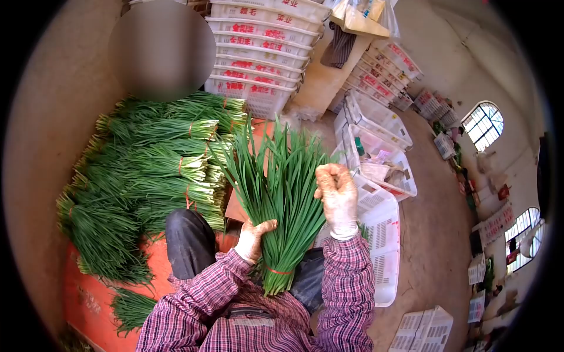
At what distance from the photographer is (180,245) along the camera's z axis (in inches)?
16.70

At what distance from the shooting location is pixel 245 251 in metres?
0.375

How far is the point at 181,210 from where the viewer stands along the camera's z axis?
18.62 inches

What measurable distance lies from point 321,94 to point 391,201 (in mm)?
1026

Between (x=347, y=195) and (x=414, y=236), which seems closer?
(x=347, y=195)

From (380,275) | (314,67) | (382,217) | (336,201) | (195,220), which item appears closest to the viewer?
(336,201)

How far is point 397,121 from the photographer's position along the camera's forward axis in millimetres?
1544

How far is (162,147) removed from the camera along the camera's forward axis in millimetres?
759

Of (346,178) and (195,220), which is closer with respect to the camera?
(346,178)

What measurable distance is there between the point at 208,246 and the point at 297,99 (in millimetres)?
1332

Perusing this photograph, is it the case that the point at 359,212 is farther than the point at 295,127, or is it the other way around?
the point at 295,127

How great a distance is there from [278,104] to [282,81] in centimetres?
20.5

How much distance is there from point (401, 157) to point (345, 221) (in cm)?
146.6

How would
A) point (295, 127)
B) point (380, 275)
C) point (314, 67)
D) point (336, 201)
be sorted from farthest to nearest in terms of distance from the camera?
point (295, 127), point (314, 67), point (380, 275), point (336, 201)

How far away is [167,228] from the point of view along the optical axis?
0.444m

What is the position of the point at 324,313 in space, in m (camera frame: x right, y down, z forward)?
(0.106, 0.305, 0.311)

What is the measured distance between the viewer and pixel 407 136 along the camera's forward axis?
4.470 feet

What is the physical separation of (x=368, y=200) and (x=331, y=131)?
0.891 metres

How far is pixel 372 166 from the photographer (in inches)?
44.53

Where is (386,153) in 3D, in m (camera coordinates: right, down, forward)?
(0.848, -0.190, 1.204)

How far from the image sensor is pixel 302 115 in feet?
4.977

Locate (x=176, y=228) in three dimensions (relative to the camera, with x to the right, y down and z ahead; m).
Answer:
(-0.285, 0.143, 0.441)

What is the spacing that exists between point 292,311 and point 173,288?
1.194ft
